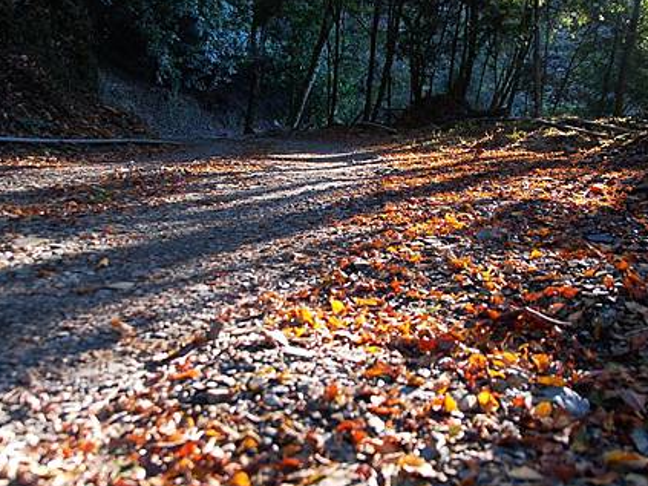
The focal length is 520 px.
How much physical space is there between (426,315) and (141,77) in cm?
2542

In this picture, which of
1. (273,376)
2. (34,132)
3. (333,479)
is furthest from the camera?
(34,132)

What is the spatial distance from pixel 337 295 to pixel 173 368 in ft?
4.04

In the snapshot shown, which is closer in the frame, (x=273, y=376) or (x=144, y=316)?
(x=273, y=376)

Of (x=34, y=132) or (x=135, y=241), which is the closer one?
(x=135, y=241)

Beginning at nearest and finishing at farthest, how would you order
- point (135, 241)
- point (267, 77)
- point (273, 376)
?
point (273, 376)
point (135, 241)
point (267, 77)

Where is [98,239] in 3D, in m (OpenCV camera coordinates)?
(-1.73, -0.02, 4.25)

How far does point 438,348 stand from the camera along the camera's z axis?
8.49 feet

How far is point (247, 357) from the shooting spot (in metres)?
2.49

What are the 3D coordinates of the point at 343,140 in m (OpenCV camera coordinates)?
(0.69, -3.39, 17.41)

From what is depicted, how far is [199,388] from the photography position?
2.25 metres

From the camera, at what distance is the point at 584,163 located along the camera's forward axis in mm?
7163

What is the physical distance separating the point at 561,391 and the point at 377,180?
5751mm

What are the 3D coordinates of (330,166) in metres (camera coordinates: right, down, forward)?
(0.14, -1.43, 9.88)

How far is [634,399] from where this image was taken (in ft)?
6.79

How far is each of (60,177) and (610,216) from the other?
628cm

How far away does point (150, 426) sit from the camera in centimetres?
201

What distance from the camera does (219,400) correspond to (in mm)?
2171

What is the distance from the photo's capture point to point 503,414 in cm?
206

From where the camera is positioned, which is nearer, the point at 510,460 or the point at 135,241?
the point at 510,460

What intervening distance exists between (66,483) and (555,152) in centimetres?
900

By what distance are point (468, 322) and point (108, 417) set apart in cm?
185

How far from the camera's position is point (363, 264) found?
3.88 m
